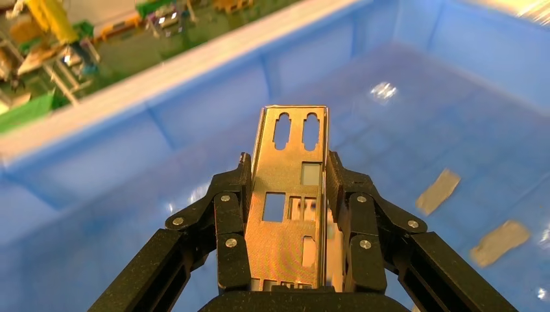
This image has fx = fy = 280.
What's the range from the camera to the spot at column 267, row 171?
Maybe 17.2 cm.
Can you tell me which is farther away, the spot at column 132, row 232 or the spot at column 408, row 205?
It's the spot at column 132, row 232.
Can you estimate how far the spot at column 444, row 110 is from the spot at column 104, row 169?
Roughly 36.8 cm.
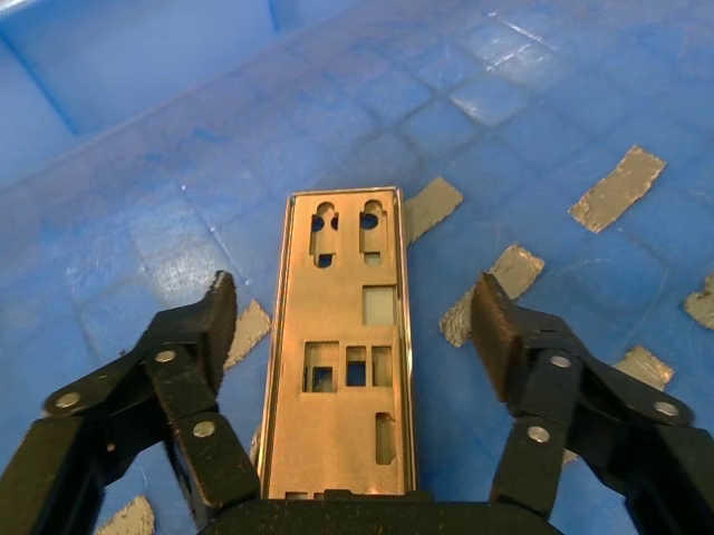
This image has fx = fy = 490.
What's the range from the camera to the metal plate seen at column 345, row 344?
Maybe 18.7 cm.
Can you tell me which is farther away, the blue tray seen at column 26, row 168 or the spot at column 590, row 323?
It's the blue tray seen at column 26, row 168.
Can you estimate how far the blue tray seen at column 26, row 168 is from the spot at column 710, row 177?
Roughly 35.4 cm.
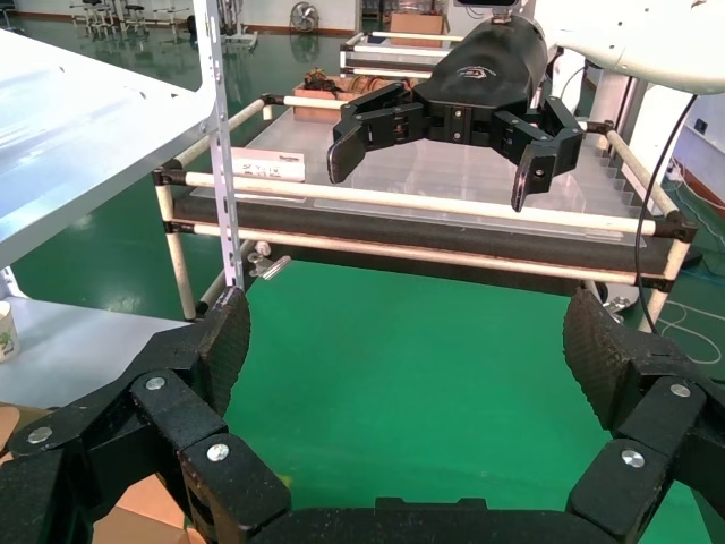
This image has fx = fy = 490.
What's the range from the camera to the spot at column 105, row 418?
Maybe 10.1 cm.
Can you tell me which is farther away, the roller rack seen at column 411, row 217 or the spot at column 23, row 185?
It's the roller rack seen at column 411, row 217.
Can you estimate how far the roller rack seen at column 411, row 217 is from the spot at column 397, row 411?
Roughly 51.3 cm.
